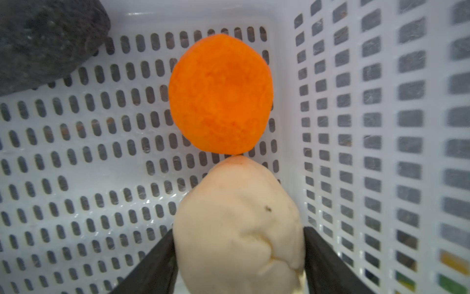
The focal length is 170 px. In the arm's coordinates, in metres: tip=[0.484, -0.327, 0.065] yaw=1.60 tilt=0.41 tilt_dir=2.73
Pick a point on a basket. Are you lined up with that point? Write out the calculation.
Basket: at (356, 127)
Going straight down, the gripper lands at: (236, 240)
Error right in the image ~ 0.057 m
Error up in the image ~ 0.059 m
Image right, in the arm's axes = (cos(yaw), sin(yaw)) = (cos(1.60), sin(1.60)) = (-0.029, 1.000)
Image up, in the arm's axes = (-sin(yaw), cos(yaw)) = (-1.000, -0.029)
Move = error right * image right + error up * image up = 0.057 * (-0.029, 1.000) + 0.059 * (-1.000, -0.029) = (-0.061, 0.055) m
Target = tip + move = (0.484, -0.327) + (-0.061, 0.055) = (0.423, -0.272) m
Distance to move = sqrt((-0.061)**2 + 0.055**2) = 0.082 m
Lined up (within 0.02 m)? 0.082 >= 0.02, so no
